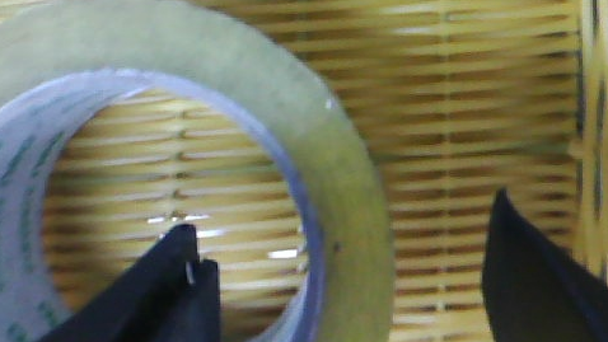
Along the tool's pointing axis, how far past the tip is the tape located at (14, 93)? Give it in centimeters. 1.8
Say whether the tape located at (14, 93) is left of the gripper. Yes
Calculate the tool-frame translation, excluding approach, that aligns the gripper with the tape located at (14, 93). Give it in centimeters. 6.6 left; 2.7 up
